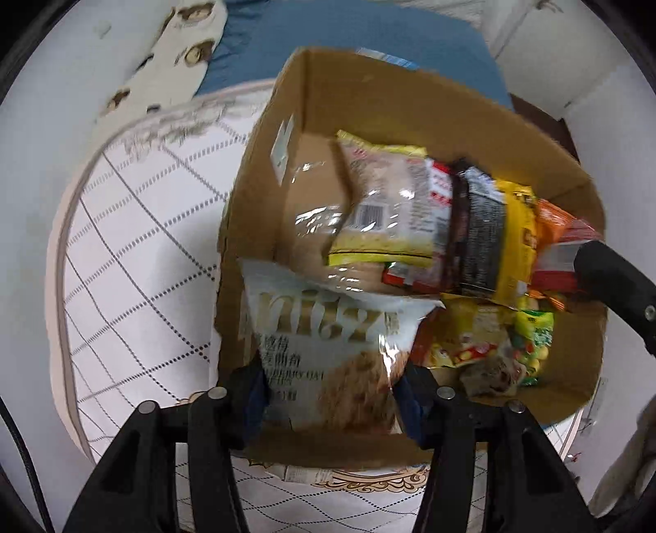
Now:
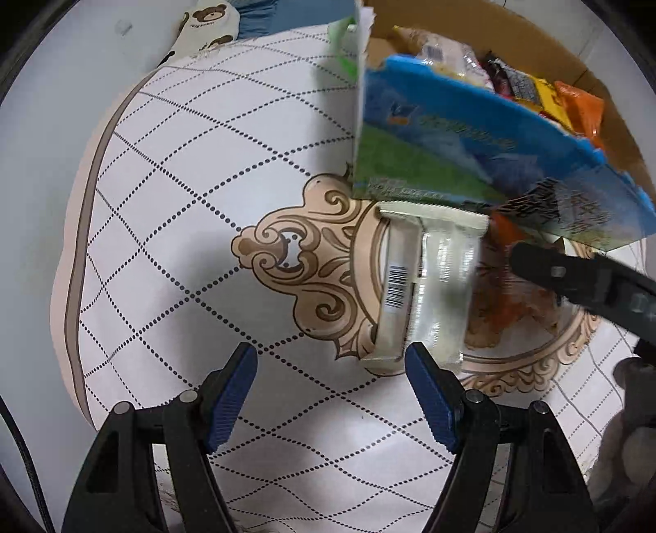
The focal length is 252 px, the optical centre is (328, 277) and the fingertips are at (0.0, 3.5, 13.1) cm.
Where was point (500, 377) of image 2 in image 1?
[370, 485]
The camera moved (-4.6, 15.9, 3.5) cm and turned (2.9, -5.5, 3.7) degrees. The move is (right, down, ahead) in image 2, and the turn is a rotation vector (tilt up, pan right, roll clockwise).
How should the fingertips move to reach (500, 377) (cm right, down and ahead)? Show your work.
In image 1: (370, 485)
Lens distortion: too large to triangulate
Depth: about 15.8 cm
Right of the camera: about 14.0 cm
Down from the camera: about 8.2 cm
Offset = (right, down, depth) - fingertips = (14.0, 8.2, 15.8) - (0.0, 3.5, 13.1) = (14.0, 4.7, 2.7) cm
Would closing now pinch that exact spot? no
